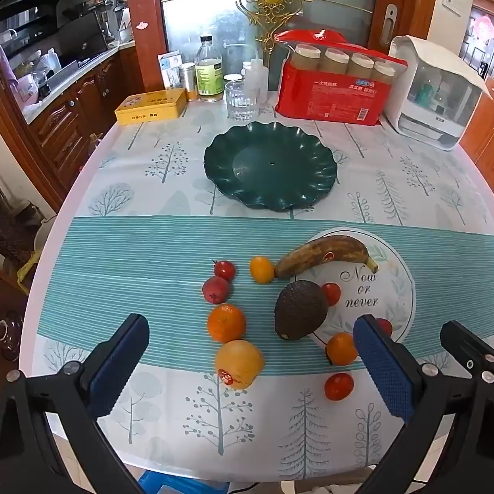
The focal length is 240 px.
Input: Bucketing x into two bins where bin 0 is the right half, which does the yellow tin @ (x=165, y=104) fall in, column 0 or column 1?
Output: column 1
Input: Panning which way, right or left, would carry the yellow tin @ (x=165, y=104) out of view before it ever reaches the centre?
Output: right
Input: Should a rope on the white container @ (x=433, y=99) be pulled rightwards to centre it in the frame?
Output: no
